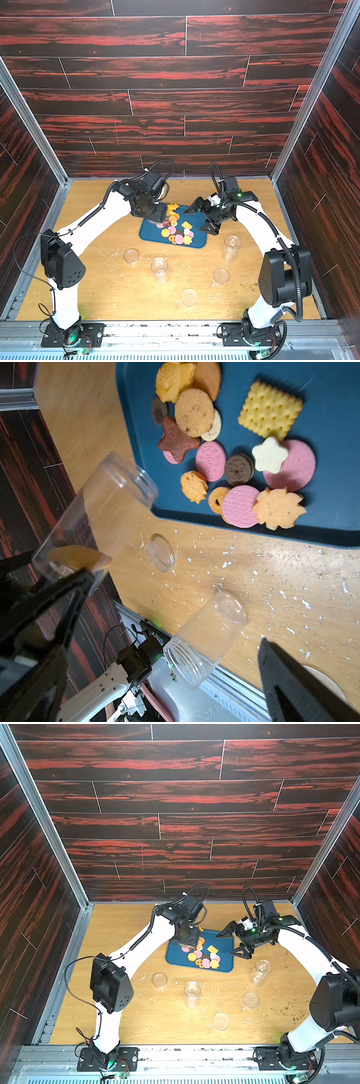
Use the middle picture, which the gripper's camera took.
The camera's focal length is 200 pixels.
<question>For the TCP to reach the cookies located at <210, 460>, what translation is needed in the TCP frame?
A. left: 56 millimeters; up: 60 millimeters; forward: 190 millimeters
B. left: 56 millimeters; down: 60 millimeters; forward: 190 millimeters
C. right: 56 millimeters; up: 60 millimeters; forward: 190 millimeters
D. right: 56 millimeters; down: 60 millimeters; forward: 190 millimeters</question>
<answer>C</answer>
